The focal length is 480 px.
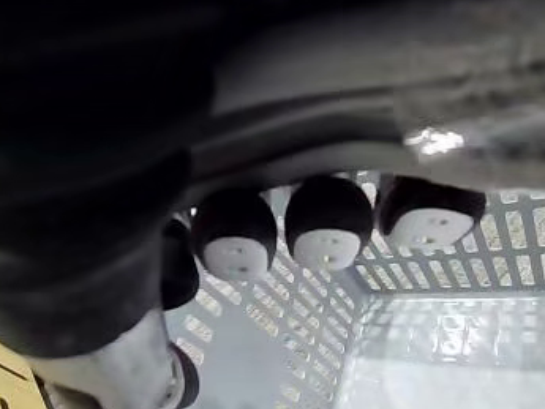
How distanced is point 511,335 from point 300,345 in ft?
0.457

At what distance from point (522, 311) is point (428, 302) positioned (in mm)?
60

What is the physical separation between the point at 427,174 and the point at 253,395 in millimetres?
225

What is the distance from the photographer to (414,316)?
12.65 inches

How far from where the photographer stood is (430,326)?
1.052 ft

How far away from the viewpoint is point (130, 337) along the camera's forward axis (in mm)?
61

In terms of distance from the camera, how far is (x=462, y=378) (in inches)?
12.57

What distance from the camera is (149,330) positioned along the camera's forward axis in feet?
0.208

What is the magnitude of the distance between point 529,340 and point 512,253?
0.082m

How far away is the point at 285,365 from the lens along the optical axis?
0.932 ft

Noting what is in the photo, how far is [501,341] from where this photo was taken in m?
0.320

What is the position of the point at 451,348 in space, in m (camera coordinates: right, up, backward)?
(0.122, -0.099, -0.330)

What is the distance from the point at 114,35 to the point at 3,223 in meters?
0.022

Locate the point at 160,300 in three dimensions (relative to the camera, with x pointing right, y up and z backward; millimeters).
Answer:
(-17, -14, -70)

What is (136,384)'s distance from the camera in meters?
0.067

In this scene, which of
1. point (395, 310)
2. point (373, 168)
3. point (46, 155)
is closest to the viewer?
point (46, 155)

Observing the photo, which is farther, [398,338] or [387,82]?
[398,338]

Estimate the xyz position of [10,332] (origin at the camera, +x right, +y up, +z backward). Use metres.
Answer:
(-0.033, -0.016, -0.056)

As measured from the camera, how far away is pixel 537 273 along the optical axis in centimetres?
28.1

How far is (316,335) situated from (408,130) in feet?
0.855

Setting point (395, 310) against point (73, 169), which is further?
point (395, 310)

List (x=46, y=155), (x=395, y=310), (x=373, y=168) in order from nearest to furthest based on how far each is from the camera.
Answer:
1. (x=46, y=155)
2. (x=373, y=168)
3. (x=395, y=310)
